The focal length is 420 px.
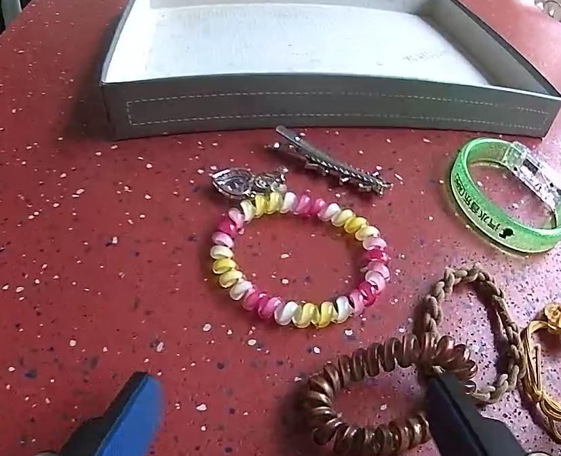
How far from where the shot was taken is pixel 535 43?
40.2cm

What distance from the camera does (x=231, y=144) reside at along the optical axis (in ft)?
0.714

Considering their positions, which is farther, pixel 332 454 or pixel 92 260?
pixel 92 260

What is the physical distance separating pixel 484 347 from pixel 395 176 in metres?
0.099

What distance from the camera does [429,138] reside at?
23.7 centimetres

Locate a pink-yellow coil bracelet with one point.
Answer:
(297, 261)

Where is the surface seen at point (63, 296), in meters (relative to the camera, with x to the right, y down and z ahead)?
(-0.089, 0.027, 0.154)

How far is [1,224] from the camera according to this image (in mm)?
177

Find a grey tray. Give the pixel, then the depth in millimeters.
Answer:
(327, 115), 225 millimeters

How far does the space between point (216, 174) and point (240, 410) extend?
0.106m

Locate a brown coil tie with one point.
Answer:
(375, 397)

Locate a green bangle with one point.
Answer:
(507, 203)

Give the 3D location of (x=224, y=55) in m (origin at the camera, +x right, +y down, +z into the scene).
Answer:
(-0.039, -0.122, 0.277)

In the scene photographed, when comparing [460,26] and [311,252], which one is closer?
[311,252]

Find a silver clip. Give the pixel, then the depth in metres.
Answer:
(327, 169), 0.202 metres

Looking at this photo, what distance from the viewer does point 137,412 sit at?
0.092 meters

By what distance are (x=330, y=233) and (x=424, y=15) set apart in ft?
1.069

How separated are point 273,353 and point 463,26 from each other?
348 mm

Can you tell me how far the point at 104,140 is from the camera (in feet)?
0.709

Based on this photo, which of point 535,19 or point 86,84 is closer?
point 86,84

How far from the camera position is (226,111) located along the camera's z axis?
0.698ft

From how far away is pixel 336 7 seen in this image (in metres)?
0.361
